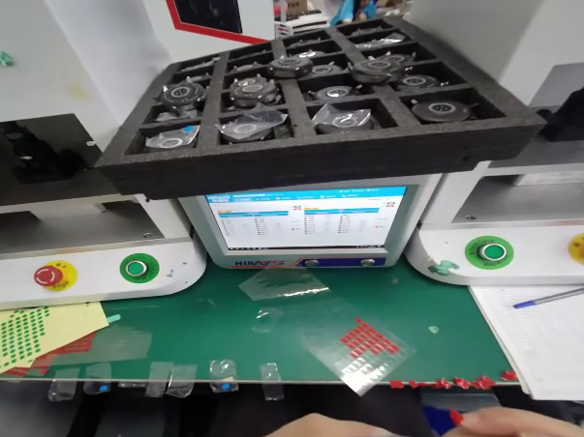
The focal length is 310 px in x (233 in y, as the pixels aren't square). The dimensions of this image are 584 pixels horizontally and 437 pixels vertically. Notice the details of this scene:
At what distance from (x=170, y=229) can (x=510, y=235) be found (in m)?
0.46

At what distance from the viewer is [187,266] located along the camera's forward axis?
1.436ft

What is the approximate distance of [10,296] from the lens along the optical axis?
1.377 feet

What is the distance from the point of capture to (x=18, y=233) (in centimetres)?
46.9

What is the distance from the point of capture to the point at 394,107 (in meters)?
0.26

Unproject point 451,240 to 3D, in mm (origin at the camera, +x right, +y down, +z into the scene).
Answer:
(212, 43, 438)

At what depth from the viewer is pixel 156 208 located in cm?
37.6

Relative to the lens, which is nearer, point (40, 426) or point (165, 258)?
point (165, 258)

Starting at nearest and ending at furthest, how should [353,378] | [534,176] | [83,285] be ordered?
[353,378] → [83,285] → [534,176]

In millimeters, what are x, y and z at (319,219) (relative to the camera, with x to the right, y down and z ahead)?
(32, 4, 386)

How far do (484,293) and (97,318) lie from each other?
0.56 meters

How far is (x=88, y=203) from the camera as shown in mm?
499

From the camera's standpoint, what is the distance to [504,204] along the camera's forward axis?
469 millimetres

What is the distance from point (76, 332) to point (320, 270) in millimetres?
378

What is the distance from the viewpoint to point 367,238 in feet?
1.38

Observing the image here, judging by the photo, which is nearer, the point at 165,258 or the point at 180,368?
the point at 180,368

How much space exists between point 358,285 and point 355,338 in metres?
0.10

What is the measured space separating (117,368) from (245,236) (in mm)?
284

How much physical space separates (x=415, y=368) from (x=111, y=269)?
1.445 feet

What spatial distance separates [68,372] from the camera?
0.35 m

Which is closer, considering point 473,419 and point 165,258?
point 473,419

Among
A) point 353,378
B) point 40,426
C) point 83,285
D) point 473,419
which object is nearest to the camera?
point 473,419

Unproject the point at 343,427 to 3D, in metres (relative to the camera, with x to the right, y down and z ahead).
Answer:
(0.027, 0.147, 0.150)
